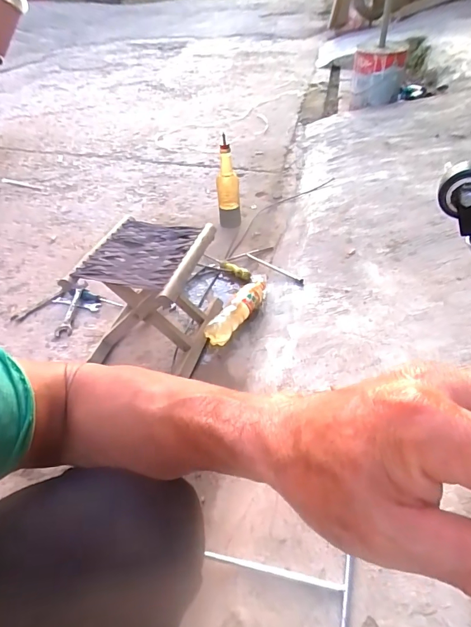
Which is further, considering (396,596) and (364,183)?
(364,183)

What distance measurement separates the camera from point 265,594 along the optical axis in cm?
50.7

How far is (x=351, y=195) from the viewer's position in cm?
138.9

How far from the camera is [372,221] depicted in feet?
3.935

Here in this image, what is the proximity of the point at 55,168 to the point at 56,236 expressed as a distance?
0.794 meters

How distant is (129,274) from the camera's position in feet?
2.617

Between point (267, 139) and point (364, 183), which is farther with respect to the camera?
point (267, 139)

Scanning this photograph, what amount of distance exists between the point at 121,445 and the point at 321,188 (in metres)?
1.429

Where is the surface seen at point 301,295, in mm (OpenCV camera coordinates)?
(168, -45, 1019)

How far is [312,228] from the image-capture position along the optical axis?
4.297ft

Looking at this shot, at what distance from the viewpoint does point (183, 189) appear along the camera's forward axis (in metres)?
1.744

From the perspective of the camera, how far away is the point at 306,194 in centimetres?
151.2

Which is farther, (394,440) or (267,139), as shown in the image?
(267,139)

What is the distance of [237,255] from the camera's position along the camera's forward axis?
127.8 centimetres

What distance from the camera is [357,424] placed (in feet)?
0.523

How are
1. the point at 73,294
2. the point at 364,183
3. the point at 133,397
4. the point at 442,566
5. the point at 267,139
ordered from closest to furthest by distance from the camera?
the point at 442,566, the point at 133,397, the point at 73,294, the point at 364,183, the point at 267,139

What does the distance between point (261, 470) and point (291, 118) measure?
259.8cm

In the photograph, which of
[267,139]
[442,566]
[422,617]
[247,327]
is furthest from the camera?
[267,139]

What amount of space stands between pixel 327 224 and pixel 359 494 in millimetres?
1229

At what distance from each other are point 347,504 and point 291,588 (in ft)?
1.463

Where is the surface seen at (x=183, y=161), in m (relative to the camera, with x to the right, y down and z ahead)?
(-0.265, -0.778, 2.038)

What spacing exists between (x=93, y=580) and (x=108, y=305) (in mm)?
866

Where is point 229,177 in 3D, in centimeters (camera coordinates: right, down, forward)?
(-2.1, -45.2, 132.6)
